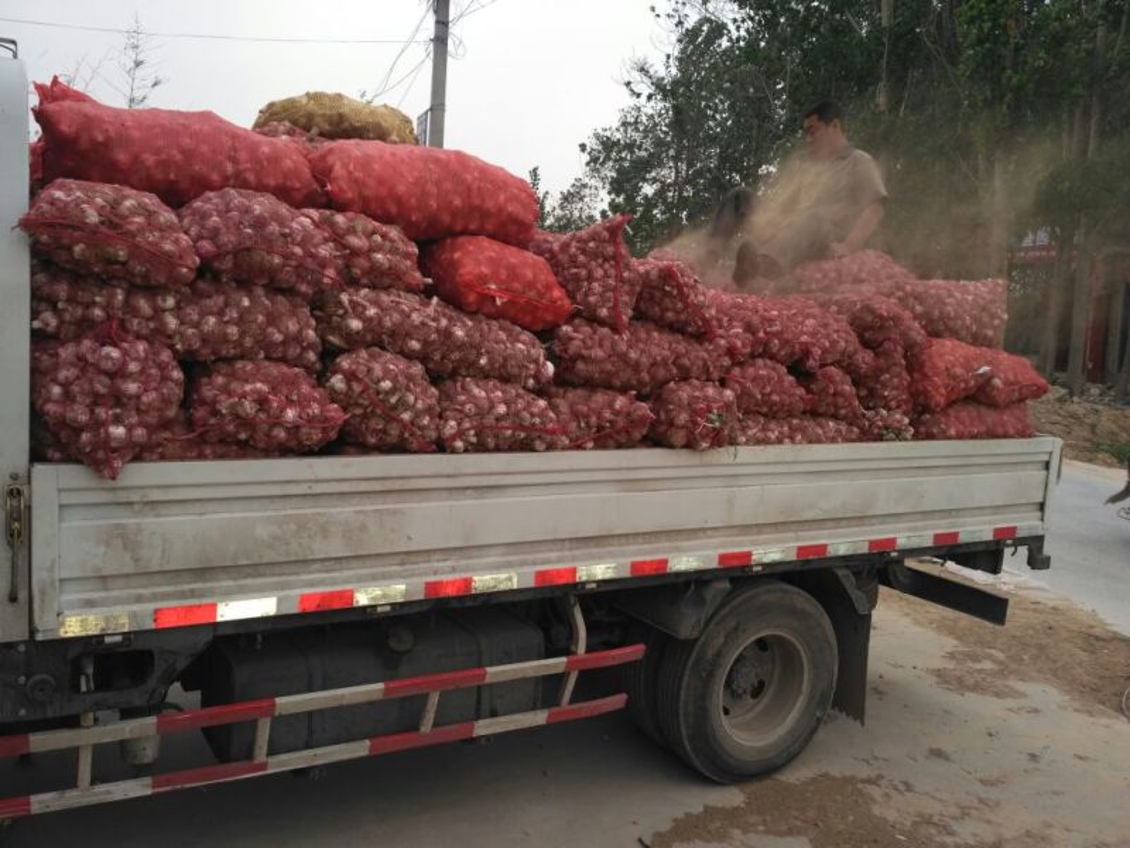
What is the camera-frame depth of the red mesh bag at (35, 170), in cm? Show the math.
Opposite edges: (34, 140), (34, 194)
Actual size across the line of sight ≈ 18.8 cm
Size in pixels = 194 - 140 = 54 px
Focal length ≈ 1000 px
Distance = focal length · actual size / size in pixels = 1000 · 18.8 / 54 = 348.1 cm
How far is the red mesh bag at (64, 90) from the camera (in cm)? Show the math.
Opposite edges: (37, 104), (95, 100)
Actual size across the line of sight ≈ 21.4 cm
Size in pixels = √((95 - 37)² + (104 - 100)²) = 58 px
Distance = focal length · actual size / size in pixels = 1000 · 21.4 / 58 = 369.0 cm
